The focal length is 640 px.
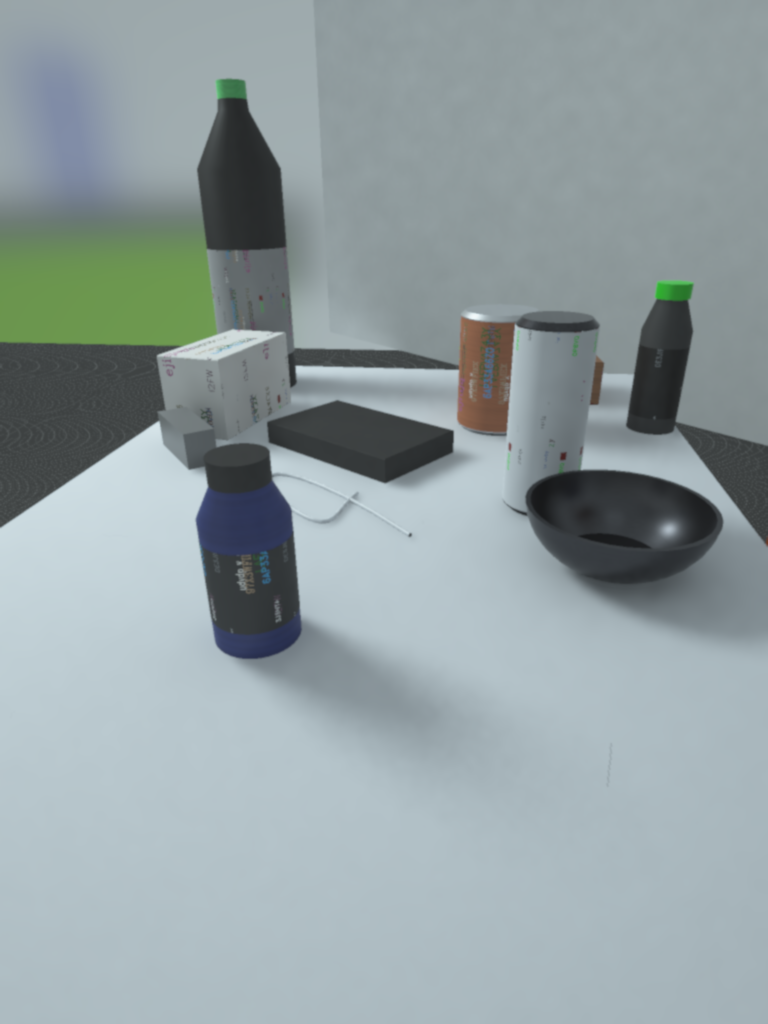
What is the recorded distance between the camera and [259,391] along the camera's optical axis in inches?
25.54

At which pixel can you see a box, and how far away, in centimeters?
(361, 439), 54.2 centimeters

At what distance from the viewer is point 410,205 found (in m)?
4.48

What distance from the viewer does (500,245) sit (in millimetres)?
3961

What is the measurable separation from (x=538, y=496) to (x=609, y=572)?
7.9 cm

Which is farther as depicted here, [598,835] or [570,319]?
[570,319]

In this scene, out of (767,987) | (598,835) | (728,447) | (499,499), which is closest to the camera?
(767,987)

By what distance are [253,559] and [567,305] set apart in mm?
3783

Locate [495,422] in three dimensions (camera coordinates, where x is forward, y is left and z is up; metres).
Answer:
(0.598, -0.104, 0.083)

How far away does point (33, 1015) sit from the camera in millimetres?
181

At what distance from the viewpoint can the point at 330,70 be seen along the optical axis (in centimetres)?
474.7

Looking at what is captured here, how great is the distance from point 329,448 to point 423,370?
1.107 feet

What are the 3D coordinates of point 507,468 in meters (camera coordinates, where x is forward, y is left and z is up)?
(0.455, -0.087, 0.031)

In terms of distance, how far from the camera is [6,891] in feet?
0.70

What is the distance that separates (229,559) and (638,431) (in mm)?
455

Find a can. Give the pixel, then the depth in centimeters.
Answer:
[486,366], 57.9 centimeters

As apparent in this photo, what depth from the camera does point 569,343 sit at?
0.40 meters

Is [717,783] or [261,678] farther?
[261,678]

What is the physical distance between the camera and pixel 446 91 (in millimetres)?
3958
